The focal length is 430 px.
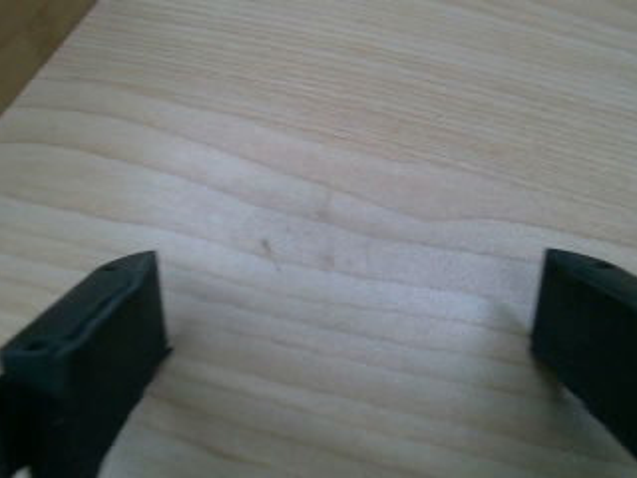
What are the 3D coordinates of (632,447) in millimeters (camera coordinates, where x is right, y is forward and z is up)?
(48, 67, -32)

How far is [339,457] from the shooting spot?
8.8 cm

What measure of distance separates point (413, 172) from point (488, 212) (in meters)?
0.023

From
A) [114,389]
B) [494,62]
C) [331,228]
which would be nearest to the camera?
[114,389]

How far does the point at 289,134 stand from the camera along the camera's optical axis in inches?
5.00

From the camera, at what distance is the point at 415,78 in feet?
0.452

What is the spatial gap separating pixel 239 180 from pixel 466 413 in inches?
3.16

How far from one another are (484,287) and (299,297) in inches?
1.78

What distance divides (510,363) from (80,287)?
90mm

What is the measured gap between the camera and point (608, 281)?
73 millimetres

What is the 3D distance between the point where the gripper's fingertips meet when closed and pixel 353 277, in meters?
0.006

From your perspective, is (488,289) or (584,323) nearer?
(584,323)

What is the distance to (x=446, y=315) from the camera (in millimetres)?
103

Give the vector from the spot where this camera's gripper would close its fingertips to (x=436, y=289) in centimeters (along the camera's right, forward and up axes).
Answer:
(2.2, -0.7, -0.4)

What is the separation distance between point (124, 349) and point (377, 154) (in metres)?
0.084

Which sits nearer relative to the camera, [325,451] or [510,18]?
[325,451]

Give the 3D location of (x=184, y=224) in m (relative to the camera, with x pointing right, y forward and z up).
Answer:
(-0.035, 0.113, 0.004)

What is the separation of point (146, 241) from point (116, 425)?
0.170 feet

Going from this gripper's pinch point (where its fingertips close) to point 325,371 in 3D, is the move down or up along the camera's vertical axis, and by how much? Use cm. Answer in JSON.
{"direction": "down", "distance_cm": 2.1}

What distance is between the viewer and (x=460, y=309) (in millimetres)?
104

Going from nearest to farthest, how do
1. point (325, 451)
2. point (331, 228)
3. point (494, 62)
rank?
point (325, 451)
point (331, 228)
point (494, 62)

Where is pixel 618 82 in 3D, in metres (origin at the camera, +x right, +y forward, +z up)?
(0.095, 0.139, 0.050)

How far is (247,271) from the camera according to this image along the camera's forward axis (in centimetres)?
10.7

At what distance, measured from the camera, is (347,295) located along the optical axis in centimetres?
10.4

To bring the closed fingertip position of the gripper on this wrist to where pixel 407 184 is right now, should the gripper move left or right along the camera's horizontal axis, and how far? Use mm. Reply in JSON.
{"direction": "right", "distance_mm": 18}

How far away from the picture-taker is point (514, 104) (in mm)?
134

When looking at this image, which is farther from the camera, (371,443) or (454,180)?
(454,180)
